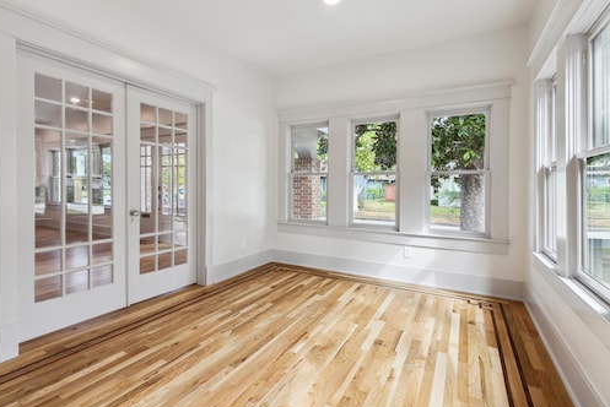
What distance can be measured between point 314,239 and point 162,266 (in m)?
2.16

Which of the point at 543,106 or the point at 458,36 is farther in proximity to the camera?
the point at 458,36

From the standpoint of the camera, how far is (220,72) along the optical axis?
3894 millimetres

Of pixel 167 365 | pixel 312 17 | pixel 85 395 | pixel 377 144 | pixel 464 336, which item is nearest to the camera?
pixel 85 395

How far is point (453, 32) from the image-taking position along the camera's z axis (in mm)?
3669

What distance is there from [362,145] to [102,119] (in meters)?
3.17

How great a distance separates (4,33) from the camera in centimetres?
195

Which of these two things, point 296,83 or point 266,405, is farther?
point 296,83

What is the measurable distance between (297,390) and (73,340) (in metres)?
1.78

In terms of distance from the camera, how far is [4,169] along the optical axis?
200 centimetres

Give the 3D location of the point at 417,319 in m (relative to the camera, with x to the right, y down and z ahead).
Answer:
(1.01, 1.05, 3.06)

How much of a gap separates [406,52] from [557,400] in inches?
144

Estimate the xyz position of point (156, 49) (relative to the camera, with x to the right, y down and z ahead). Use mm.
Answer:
(-1517, -1567, 3074)

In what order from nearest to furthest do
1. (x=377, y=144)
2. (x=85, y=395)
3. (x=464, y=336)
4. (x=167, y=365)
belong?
(x=85, y=395) < (x=167, y=365) < (x=464, y=336) < (x=377, y=144)

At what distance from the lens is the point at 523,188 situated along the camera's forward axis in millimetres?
3628

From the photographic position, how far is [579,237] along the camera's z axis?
7.48 ft

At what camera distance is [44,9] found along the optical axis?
2178 mm

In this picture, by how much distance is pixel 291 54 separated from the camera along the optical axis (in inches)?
164

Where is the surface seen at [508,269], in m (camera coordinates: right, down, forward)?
(2.18, 0.70, 3.71)

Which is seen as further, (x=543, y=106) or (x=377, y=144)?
(x=377, y=144)

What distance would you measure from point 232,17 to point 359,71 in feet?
6.11

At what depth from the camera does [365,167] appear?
14.8 ft

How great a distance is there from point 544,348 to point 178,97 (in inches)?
156
